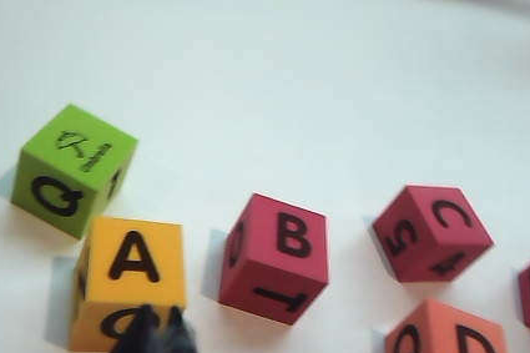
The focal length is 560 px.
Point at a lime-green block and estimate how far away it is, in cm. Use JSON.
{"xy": [74, 162], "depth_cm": 32.8}
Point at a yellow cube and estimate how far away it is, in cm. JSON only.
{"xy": [130, 267], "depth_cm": 29.0}
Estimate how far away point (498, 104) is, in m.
0.663
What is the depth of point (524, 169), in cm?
57.6
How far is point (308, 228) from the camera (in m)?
0.350
